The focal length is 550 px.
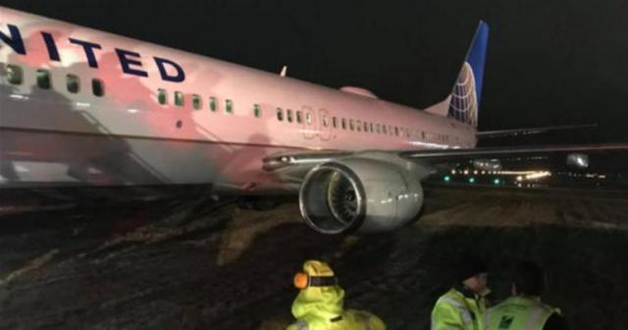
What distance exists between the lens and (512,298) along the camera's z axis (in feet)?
8.29

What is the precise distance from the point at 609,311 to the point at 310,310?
12.7 feet

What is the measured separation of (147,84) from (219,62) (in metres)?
1.98

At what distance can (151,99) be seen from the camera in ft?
24.1

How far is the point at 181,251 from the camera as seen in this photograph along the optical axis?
722cm

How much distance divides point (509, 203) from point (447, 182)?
71.1 ft

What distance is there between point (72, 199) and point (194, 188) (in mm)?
1858

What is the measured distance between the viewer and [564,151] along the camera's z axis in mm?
8891

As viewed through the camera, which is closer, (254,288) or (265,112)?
(254,288)

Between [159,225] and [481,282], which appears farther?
[159,225]

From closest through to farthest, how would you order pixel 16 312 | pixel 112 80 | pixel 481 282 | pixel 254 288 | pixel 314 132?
pixel 481 282 < pixel 16 312 < pixel 254 288 < pixel 112 80 < pixel 314 132

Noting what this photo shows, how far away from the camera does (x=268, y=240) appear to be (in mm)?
8414

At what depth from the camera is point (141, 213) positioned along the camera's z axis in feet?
35.9

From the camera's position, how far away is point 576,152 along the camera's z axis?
883 cm

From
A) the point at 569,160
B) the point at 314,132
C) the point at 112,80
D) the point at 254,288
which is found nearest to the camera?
the point at 254,288

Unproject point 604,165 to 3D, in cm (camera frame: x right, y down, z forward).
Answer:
(507, 1, 958)

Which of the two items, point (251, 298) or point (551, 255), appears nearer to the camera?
point (251, 298)

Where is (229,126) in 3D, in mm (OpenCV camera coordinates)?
(-1321, -603, 8555)

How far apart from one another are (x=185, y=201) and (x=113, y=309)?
313 inches

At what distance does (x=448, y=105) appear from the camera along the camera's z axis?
20.2 metres

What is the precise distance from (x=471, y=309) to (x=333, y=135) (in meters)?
8.52

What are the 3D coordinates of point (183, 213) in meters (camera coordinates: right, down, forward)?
(-2.59, 0.96, 10.86)

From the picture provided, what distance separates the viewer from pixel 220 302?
16.9 ft
